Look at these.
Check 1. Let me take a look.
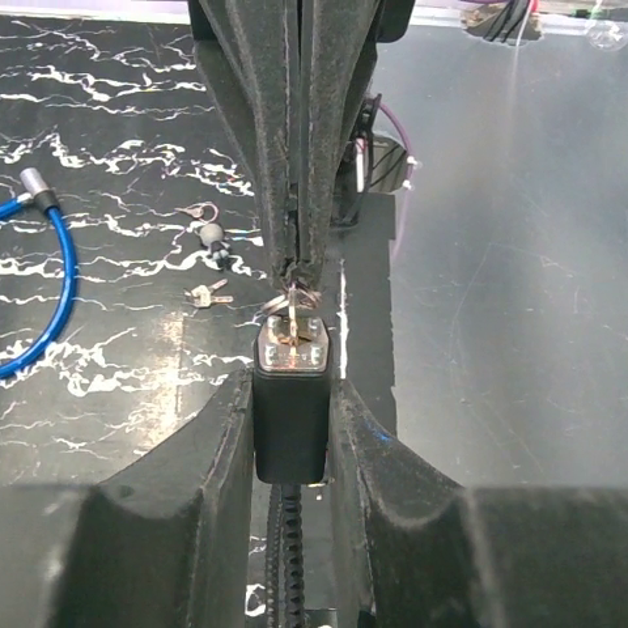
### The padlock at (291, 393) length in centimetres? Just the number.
3.9

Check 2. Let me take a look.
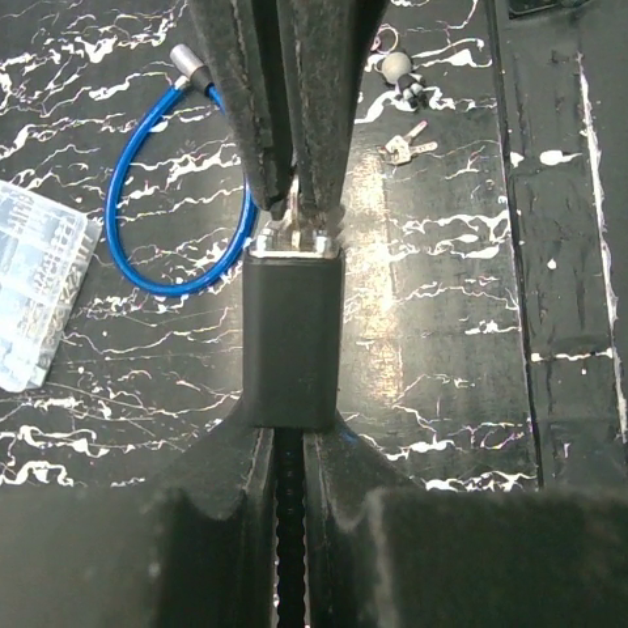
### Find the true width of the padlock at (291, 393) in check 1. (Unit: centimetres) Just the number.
1.7

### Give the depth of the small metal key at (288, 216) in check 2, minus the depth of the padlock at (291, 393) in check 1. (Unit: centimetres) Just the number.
-2.4

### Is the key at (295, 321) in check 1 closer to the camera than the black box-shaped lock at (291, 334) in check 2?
no

